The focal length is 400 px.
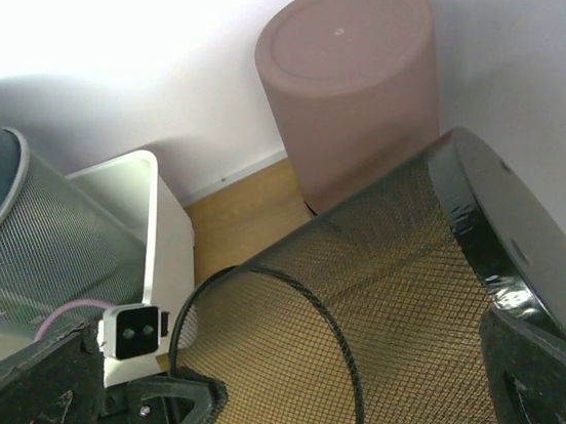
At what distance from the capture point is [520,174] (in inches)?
20.08

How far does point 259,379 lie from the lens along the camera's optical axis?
0.271m

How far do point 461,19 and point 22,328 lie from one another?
647 mm

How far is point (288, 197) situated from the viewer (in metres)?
0.678

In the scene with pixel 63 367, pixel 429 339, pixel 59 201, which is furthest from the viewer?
pixel 59 201

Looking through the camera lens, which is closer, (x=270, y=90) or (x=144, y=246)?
(x=270, y=90)

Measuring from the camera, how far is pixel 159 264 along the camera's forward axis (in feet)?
1.624

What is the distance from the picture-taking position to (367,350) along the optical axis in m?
0.224

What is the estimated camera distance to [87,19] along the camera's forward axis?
478 millimetres

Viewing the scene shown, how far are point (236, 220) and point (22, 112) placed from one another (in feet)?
1.127

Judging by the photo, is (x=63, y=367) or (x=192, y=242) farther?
(x=192, y=242)

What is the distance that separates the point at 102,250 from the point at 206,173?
10.26 inches

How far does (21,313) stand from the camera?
1.495 ft

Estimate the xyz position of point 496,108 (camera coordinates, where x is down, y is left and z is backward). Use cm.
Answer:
(-13.1, -27.0, -49.5)

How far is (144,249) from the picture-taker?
626 millimetres

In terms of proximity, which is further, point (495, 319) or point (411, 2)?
point (411, 2)

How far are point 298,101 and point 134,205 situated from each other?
380mm

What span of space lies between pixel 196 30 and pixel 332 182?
0.903 feet

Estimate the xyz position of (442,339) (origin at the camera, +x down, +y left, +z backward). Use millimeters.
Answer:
(64, -80, -200)

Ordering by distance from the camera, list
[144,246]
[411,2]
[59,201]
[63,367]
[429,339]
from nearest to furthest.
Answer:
[63,367]
[429,339]
[411,2]
[59,201]
[144,246]

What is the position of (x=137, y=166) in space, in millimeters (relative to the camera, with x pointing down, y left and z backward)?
(-68, 214, -594)

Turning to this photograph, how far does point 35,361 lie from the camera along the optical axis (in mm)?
76

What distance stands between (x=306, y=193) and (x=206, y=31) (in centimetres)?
26.0
